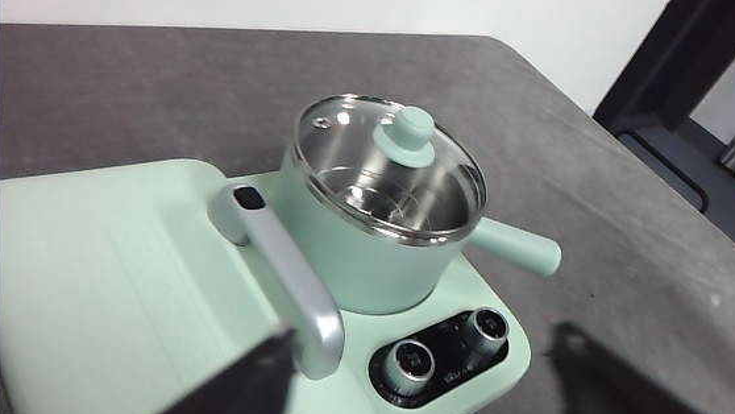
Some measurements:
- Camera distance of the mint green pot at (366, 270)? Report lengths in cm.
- It's about 41.4 centimeters away.
